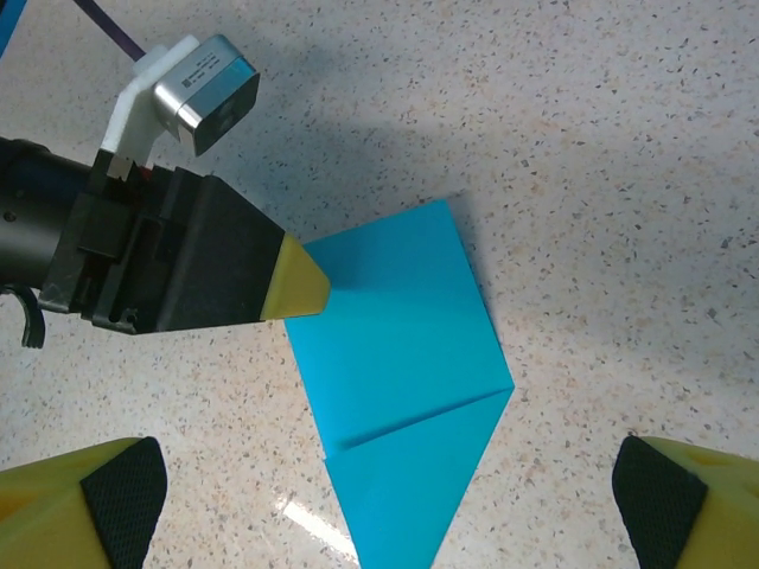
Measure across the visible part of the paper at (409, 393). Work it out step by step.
Actual span ≈ 16.3 cm
Edge pixels: (356, 229), (450, 519)
Span in pixels = √((450 − 356)² + (519 − 229)²) = 305 px
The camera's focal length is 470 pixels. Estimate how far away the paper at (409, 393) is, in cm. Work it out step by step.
Distance from the camera = focal length × actual span / span in pixels = 470 × 16.3 / 305 = 25.1 cm
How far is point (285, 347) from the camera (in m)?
0.28
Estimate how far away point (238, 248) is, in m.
0.17
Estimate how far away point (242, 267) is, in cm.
17.2
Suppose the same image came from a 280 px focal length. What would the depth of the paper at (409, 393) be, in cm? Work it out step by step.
Distance from the camera = focal length × actual span / span in pixels = 280 × 16.3 / 305 = 15.0 cm
